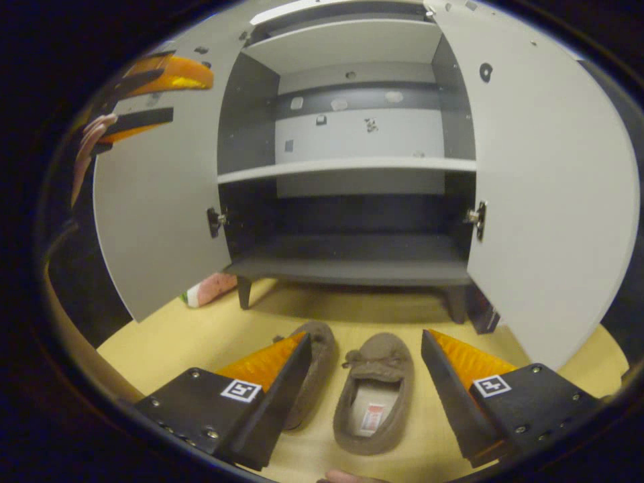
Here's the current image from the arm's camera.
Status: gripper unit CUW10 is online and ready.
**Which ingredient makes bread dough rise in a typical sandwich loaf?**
Yeast

**Work out which of the spot at (x=242, y=269) and the spot at (x=371, y=214) is closer to the camera.**
spot at (x=242, y=269)

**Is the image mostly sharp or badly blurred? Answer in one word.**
Sharp

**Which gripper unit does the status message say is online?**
The unit that is online is CUW10.

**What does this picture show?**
A wide-angle view of an empty cabinet with its doors open, with a pair of slip-on shoes in front of it and gripper fingers with orange parts reaching in.

**depth check: the open shoe cabinet at (x=349, y=265) vs the spot at (x=512, y=137), which is farther**
open shoe cabinet at (x=349, y=265)

**For this image, determine the depth of the spot at (x=355, y=149). [cm] Roughly is fine. Leave out the unit.**
55

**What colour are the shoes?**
Brown

**Is the camera closer to the spot at (x=416, y=205) than to the spot at (x=259, y=341)?**
nope

